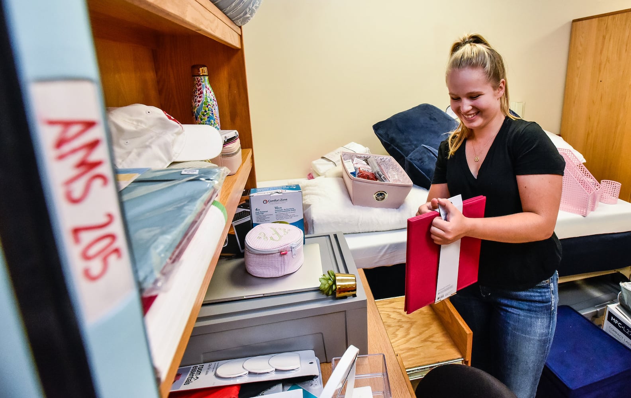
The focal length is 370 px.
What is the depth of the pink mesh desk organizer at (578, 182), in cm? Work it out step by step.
Edge pixels: (570, 150), (573, 213)
Actual span ≈ 32.0 cm
Apparent span = √((573 − 570)² + (213 − 150)²) = 63 px
Depth = focal length × actual span ÷ apparent span = 370 × 32.0 ÷ 63 = 187.9 cm
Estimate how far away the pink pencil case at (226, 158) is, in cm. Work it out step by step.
Edge pixels: (239, 138), (217, 165)
Actual span ≈ 8.6 cm
Apparent span = √((239 − 217)² + (165 − 138)²) = 35 px
Depth = focal length × actual span ÷ apparent span = 370 × 8.6 ÷ 35 = 90.9 cm
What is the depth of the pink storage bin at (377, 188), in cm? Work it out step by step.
Edge pixels: (343, 181), (411, 181)
Actual span ≈ 31.2 cm
Apparent span = 411 − 343 = 68 px
Depth = focal length × actual span ÷ apparent span = 370 × 31.2 ÷ 68 = 169.8 cm
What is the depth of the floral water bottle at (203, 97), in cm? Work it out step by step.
Edge pixels: (200, 64), (207, 125)
Actual span ≈ 17.8 cm
Apparent span = √((207 − 200)² + (125 − 64)²) = 61 px
Depth = focal length × actual span ÷ apparent span = 370 × 17.8 ÷ 61 = 108.0 cm
